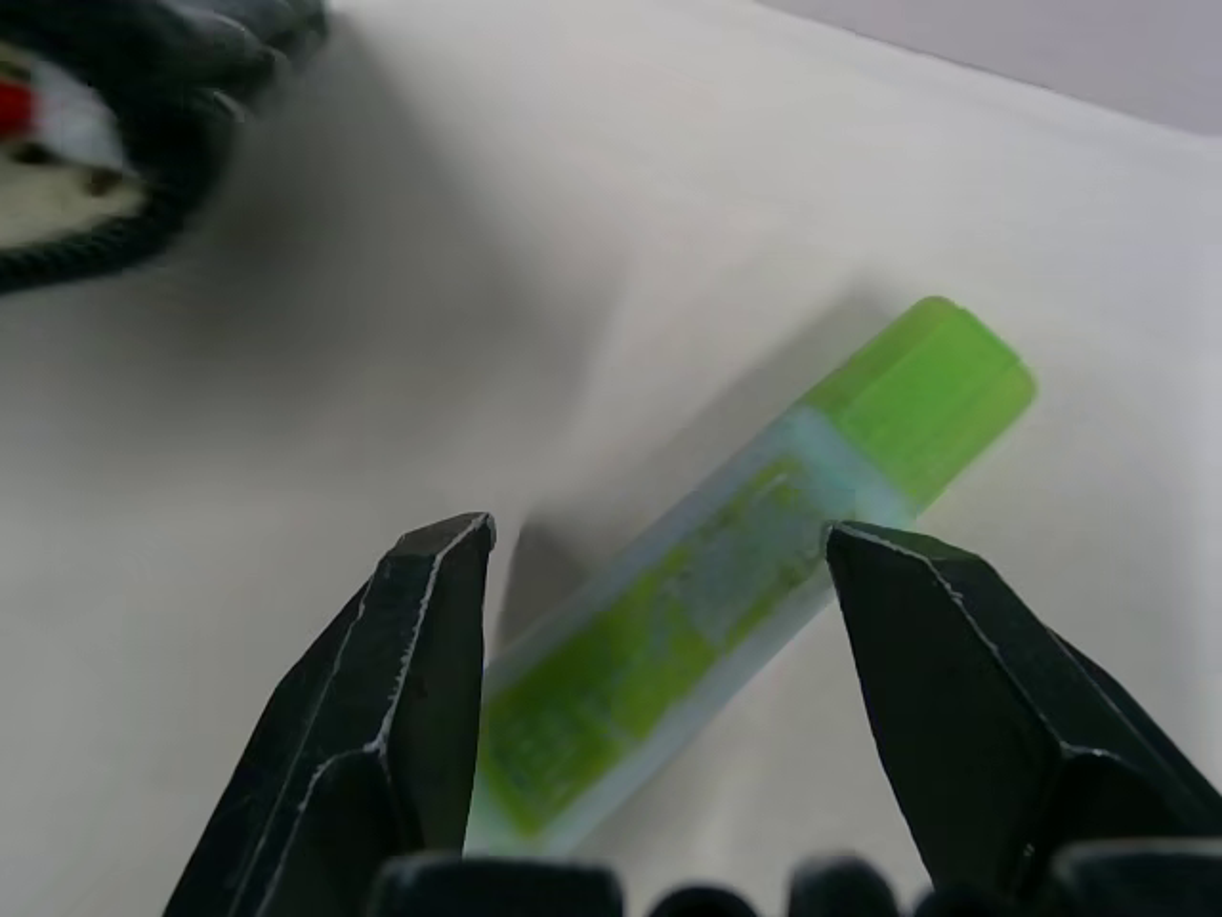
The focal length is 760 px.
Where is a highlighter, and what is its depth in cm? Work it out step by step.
Pixel: (764, 574)
Endpoints: (662, 518), (783, 643)
Size in the image = sqrt((783 - 662)^2 + (643 - 518)^2) = 174 px
Real size ≈ 2.5 cm
Distance = focal length * real size / size in the image = 760 * 2.5 / 174 = 10.9 cm
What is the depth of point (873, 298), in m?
0.154
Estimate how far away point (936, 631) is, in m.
0.075
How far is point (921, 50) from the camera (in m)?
0.194
